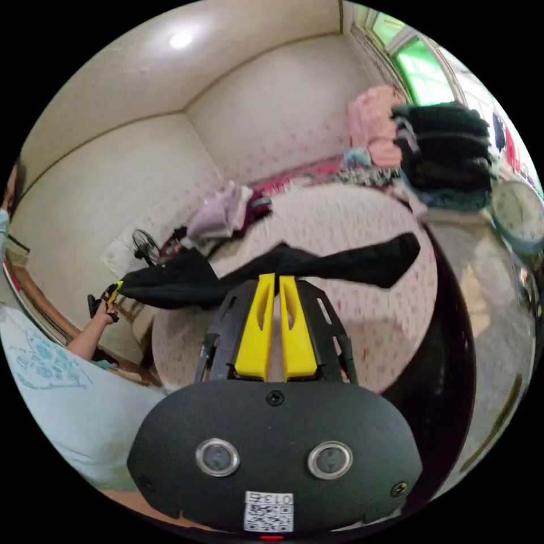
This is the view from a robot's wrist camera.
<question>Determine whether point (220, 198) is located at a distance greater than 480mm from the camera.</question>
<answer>yes</answer>
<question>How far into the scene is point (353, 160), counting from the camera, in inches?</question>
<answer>about 51.4in</answer>
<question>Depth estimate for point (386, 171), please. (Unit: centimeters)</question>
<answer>about 91.6cm</answer>
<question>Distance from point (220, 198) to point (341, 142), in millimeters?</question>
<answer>about 2506mm</answer>
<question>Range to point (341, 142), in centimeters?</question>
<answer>about 191.9cm</answer>
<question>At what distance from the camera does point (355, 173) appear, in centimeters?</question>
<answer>about 110.1cm</answer>
